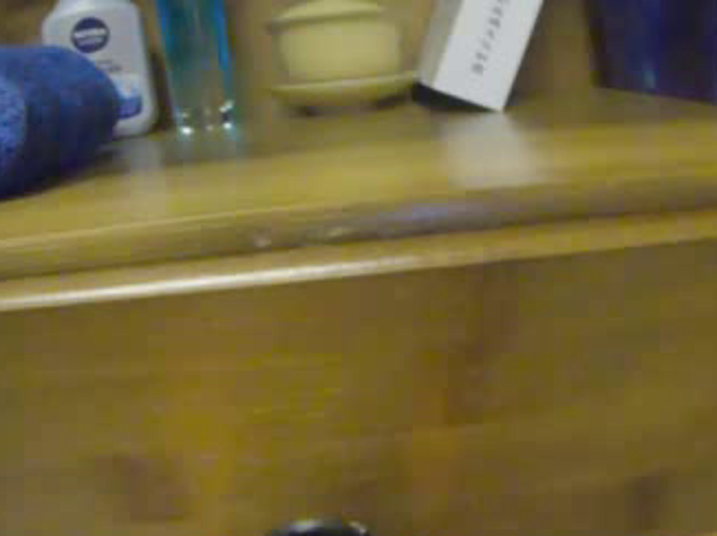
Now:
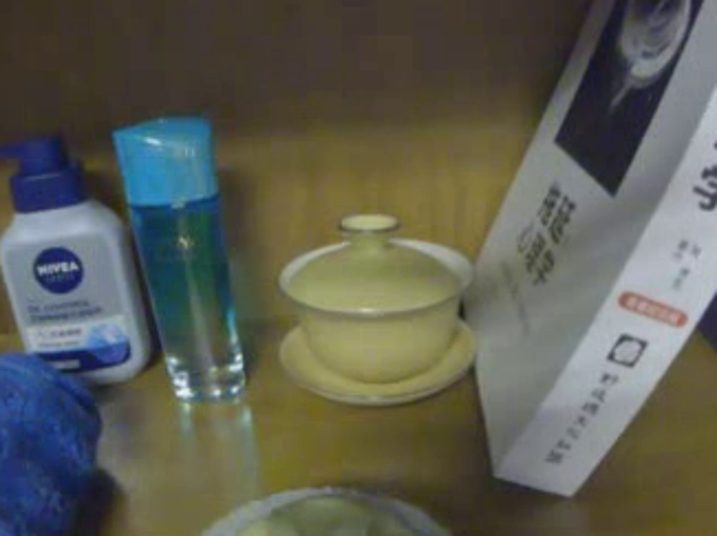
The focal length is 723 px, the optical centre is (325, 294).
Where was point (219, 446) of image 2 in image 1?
[210, 146]
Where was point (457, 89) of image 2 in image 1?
out of view
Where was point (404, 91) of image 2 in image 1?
out of view
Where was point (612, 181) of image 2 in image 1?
out of view
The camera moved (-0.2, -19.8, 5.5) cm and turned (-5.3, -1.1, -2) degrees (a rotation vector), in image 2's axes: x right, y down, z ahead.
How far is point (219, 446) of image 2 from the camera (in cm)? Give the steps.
Match in image 1: (210, 146)
Lens distortion: too large to triangulate
Estimated depth ≈ 28.9 cm
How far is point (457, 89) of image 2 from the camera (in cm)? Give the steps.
Match in image 1: out of view, so can't triangulate
Estimated depth ≈ 34.3 cm
